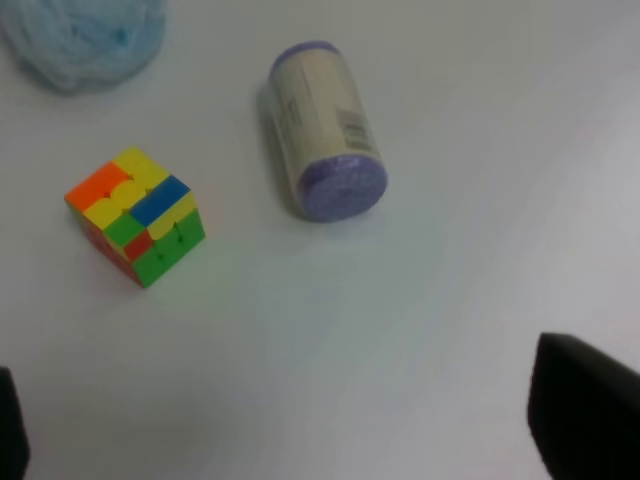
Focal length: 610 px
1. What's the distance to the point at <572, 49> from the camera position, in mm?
535 mm
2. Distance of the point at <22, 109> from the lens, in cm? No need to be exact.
49 cm
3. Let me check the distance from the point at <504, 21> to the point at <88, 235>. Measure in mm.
398 mm
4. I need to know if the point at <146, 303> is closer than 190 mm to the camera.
no
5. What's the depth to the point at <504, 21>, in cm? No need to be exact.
55 cm
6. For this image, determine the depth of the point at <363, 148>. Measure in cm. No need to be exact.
40 cm
